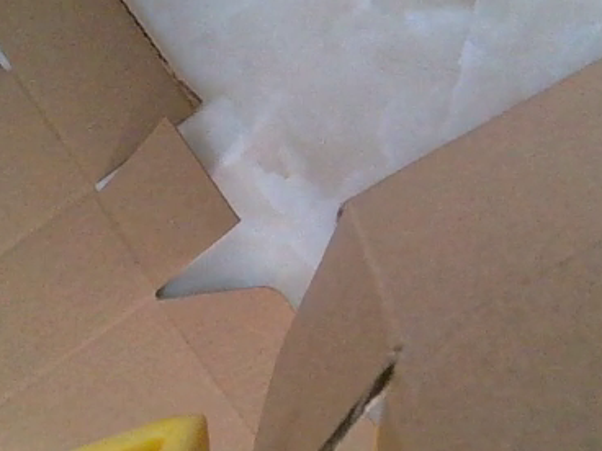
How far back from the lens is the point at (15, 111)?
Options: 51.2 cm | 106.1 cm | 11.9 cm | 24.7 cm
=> 24.7 cm
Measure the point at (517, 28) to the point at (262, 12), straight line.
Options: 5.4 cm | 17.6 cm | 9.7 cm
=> 9.7 cm
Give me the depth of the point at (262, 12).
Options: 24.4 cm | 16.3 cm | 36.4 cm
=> 24.4 cm
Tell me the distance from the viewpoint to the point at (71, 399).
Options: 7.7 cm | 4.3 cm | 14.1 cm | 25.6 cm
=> 25.6 cm
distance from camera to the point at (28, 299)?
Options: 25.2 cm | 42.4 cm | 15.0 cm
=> 25.2 cm
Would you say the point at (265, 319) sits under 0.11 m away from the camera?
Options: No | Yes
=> No
